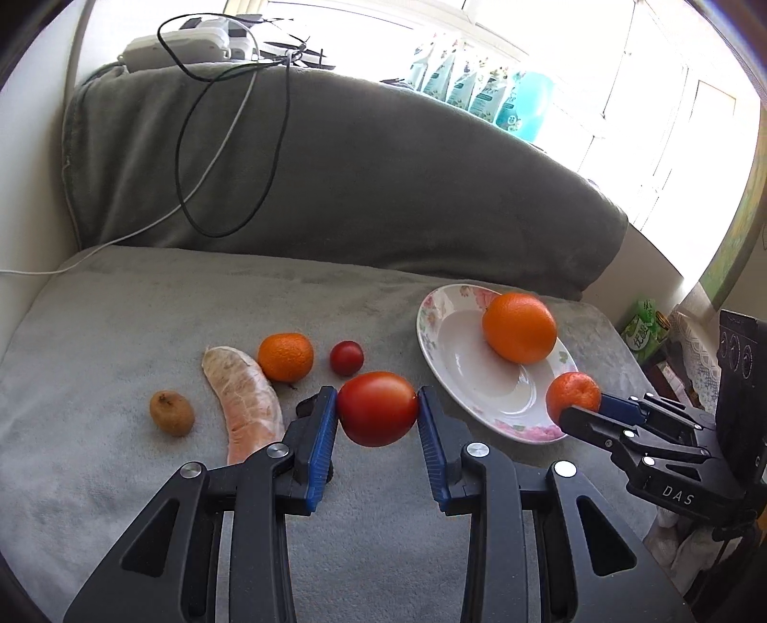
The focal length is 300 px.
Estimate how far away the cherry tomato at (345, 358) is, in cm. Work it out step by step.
Physical size ≈ 2.5 cm
Opposite edges: (329, 358), (364, 358)
Size in the image = 364 - 329 = 35 px
Depth = focal length · physical size / size in the image = 300 · 2.5 / 35 = 21.4 cm
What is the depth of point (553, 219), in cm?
35.0
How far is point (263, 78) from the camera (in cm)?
18.0
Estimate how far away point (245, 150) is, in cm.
22.3
